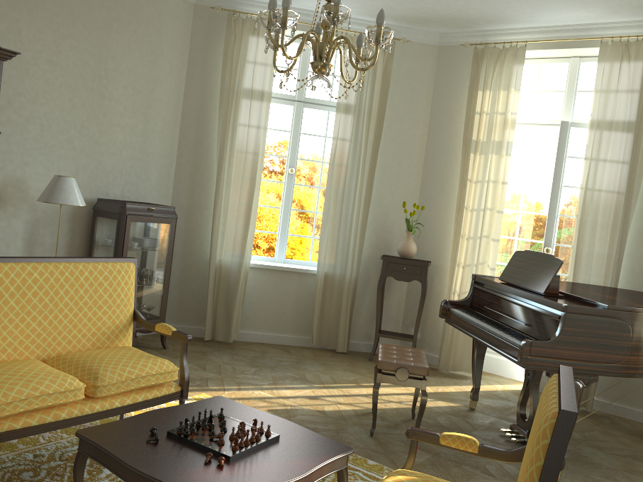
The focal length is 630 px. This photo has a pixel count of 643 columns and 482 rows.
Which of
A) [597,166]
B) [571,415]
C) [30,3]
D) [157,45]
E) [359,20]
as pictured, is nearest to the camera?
[571,415]

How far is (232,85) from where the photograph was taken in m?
6.47

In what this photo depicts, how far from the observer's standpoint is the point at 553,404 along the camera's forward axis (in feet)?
6.54

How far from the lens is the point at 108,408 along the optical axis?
332cm

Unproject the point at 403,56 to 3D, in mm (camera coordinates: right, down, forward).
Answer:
(907, -2037, 6899)

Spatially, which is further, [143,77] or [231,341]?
[231,341]

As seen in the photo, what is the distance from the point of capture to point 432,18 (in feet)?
20.8

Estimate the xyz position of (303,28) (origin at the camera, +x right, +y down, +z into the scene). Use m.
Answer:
(-0.19, -2.28, 6.71)

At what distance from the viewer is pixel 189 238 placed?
264 inches

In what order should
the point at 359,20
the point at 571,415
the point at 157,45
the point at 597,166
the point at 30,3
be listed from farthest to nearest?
the point at 359,20 → the point at 157,45 → the point at 597,166 → the point at 30,3 → the point at 571,415

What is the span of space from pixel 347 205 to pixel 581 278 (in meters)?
2.43

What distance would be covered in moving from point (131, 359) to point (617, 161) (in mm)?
4558

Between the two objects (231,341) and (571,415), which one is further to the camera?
(231,341)

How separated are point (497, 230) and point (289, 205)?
7.51ft

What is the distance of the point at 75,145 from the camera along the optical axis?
5.66m

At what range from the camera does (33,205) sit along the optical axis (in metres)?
5.42

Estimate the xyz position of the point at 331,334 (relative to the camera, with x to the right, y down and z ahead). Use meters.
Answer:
(0.11, 1.02, 6.88)

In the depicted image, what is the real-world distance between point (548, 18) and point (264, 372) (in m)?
4.25

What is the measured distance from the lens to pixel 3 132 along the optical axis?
202 inches

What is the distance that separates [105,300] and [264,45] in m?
3.63

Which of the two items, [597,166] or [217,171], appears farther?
[217,171]

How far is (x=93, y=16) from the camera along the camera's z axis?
5.62 metres

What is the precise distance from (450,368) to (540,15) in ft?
11.8
